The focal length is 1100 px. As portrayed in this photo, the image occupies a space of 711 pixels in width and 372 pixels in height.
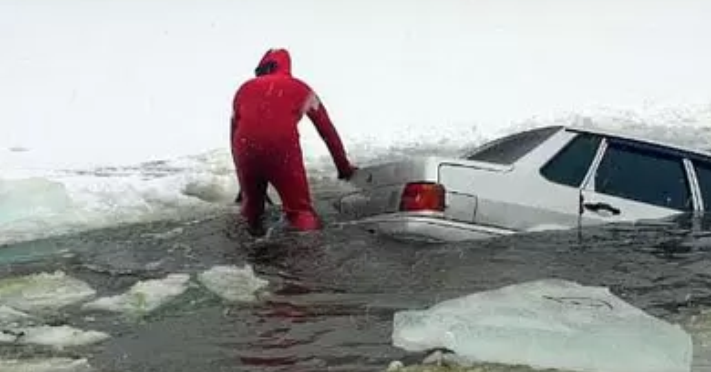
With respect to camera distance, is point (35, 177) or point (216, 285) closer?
point (216, 285)

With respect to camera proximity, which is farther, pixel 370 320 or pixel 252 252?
pixel 252 252

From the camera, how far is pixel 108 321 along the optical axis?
255 inches

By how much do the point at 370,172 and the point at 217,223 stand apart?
57.4 inches

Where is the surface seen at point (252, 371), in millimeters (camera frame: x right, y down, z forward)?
(-519, 940, 5616)

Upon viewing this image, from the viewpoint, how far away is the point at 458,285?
7.14 metres

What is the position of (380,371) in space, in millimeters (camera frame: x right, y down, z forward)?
(126, 933, 5534)

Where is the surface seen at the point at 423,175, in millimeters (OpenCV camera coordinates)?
(474, -68, 7585)

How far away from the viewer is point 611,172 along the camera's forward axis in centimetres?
778

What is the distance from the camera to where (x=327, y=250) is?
7.99m

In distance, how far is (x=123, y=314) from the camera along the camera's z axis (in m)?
6.62

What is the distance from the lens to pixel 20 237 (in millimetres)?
8474

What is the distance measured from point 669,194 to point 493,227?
1.41m

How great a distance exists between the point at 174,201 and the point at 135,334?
345cm

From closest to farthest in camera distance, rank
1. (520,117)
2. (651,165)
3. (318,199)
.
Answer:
1. (651,165)
2. (318,199)
3. (520,117)

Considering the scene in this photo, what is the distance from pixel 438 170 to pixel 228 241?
5.81ft

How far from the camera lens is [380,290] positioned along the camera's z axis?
7.05 m

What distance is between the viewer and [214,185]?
986 cm

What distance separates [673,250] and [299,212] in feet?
9.13

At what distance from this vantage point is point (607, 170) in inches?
306

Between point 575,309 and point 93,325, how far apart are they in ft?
9.01

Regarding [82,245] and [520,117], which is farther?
[520,117]

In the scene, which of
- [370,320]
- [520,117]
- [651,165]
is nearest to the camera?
[370,320]
